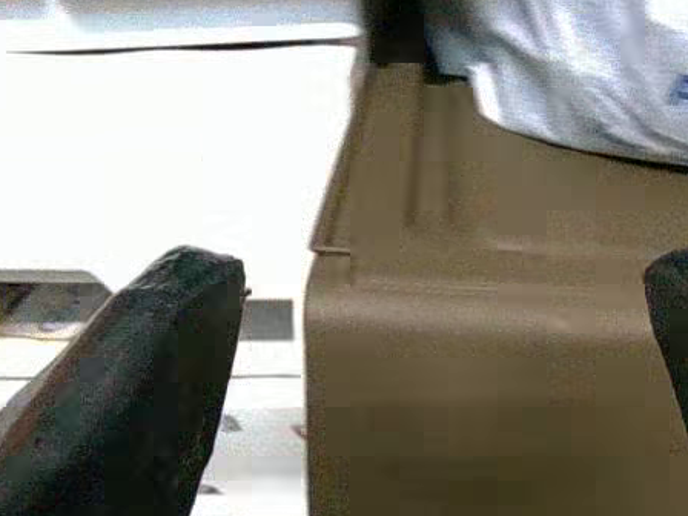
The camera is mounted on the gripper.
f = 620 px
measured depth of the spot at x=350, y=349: 21.1 centimeters
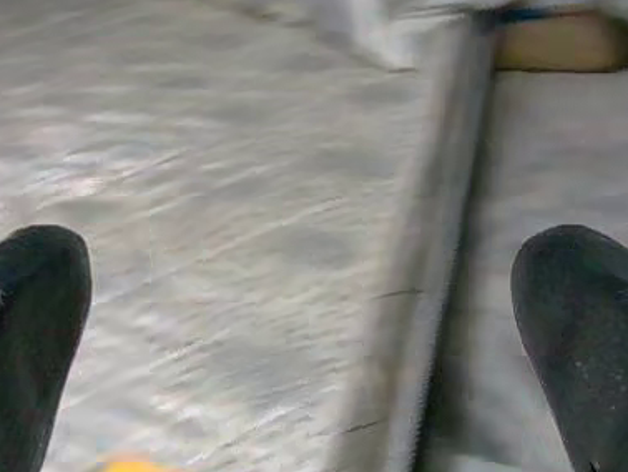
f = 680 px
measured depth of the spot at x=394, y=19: 89.2 centimeters
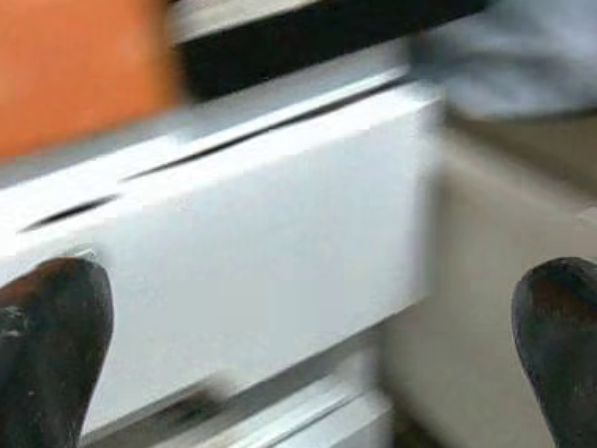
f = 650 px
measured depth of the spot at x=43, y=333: 7.2 centimeters
